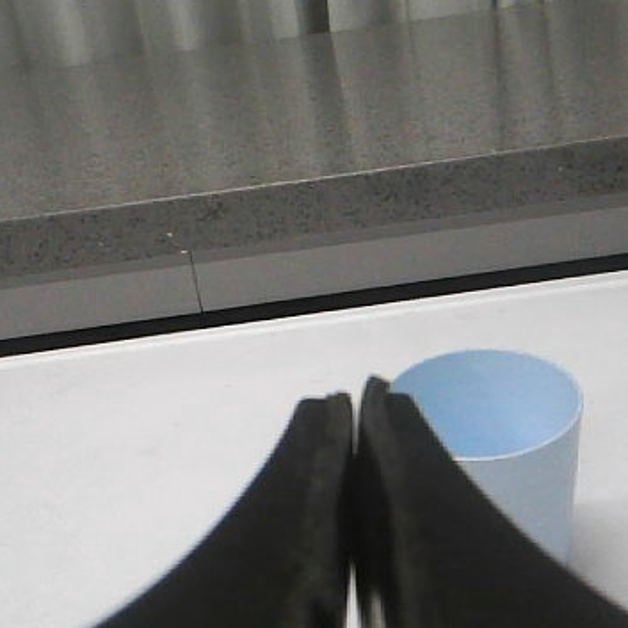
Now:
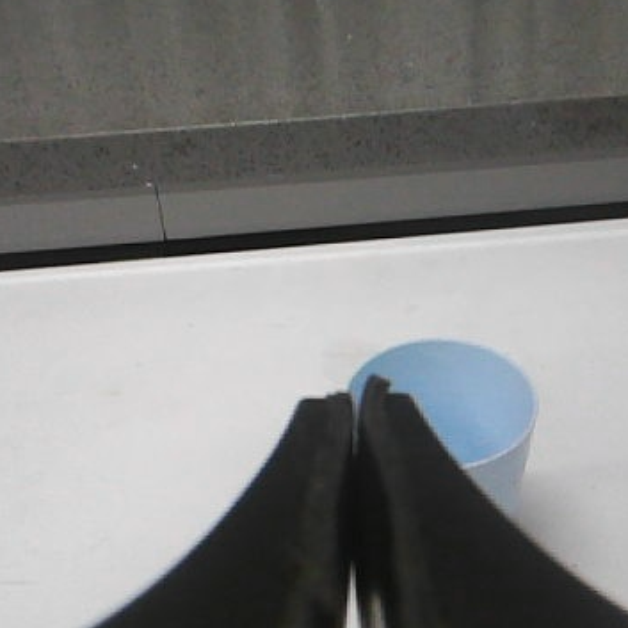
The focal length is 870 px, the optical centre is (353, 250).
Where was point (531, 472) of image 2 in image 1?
[584, 500]
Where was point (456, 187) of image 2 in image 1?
[488, 240]
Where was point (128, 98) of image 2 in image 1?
[163, 174]
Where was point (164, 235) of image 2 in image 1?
[201, 307]
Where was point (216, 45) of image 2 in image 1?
[246, 127]
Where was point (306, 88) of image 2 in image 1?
[334, 152]
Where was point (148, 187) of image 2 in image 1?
[183, 255]
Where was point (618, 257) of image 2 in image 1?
out of view
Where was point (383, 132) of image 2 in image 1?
[411, 185]
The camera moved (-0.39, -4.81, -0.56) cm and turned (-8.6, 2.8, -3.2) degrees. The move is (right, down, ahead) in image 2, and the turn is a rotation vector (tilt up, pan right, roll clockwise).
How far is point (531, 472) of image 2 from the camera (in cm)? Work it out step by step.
Same point in image 1: (584, 500)
Lens distortion: small
Corrected for the turn = (584, 500) rotated by (8.6, -2.8, 3.2) degrees = (522, 372)
Parallax in y = 372 - 472 = -100 px
Pixels from centre = 372 - 250 = 122 px
Depth = (focal length × move down - pixels from centre × move ahead) / parallax = (870 × (-4.81) - 122 × (-0.56)) / (-100) = (-4184.7 - (-68.32)) / (-100) = -4116.38 / (-100) = 41.2 cm
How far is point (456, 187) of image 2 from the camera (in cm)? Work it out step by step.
Same point in image 1: (488, 240)
Lens distortion: small
Corrected for the turn = (488, 240) rotated by (8.6, -2.8, 3.2) degrees = (450, 115)
Parallax in y = 115 - 187 = -72 px
Pixels from centre = 115 - 250 = -135 px
Depth = (focal length × move down - pixels from centre × move ahead) / parallax = (870 × (-4.81) - (-135) × (-0.56)) / (-72) = (-4184.7 - 75.6) / (-72) = -4260.3 / (-72) = 59.2 cm
